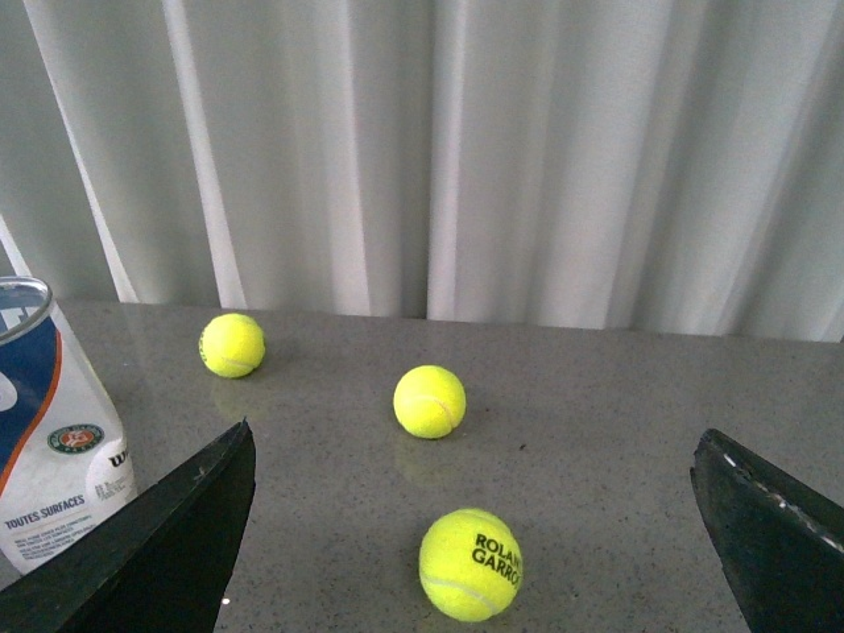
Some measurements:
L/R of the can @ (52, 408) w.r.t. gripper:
Left
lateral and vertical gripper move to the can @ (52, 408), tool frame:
Left 0.198m / down 0.101m
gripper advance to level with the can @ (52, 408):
0.132m
